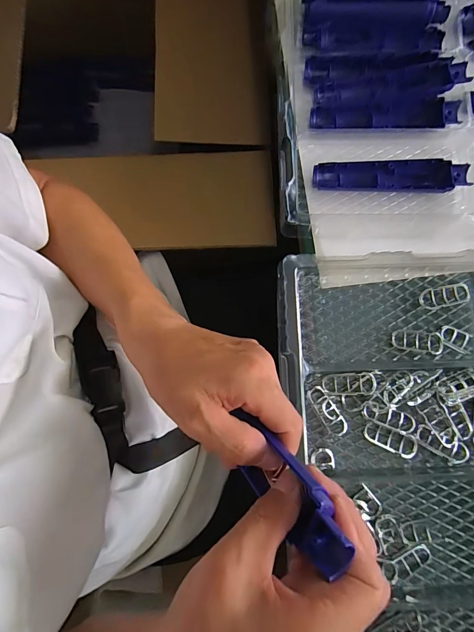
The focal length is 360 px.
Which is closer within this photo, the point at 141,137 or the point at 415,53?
the point at 415,53

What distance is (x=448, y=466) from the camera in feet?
1.140

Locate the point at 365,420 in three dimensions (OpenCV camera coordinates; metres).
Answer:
(0.131, 0.106, 0.360)

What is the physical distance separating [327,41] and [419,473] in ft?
1.642

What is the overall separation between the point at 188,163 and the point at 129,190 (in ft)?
0.380

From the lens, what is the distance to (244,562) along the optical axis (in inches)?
7.35

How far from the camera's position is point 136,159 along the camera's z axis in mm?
575

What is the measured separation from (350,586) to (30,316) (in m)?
0.273

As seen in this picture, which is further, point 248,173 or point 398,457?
point 248,173

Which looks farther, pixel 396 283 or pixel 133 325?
pixel 396 283

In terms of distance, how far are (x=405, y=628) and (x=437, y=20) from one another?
653 mm

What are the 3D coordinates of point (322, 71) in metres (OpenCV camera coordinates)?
(0.102, -0.291, 0.417)

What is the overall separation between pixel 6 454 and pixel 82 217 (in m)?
0.209

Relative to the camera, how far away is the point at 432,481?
35.0 cm

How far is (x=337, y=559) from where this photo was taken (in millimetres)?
186

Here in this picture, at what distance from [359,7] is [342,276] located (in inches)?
12.85

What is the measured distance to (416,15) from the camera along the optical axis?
1.344 ft

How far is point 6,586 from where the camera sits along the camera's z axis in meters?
0.221

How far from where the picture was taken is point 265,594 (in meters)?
0.179

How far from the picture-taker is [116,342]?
13.79 inches

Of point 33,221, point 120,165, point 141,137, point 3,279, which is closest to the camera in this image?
point 3,279

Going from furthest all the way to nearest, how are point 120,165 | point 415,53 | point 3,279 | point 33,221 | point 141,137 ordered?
point 141,137 → point 120,165 → point 415,53 → point 33,221 → point 3,279

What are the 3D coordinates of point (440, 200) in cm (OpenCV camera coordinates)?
(23.0, -13.0, 39.5)
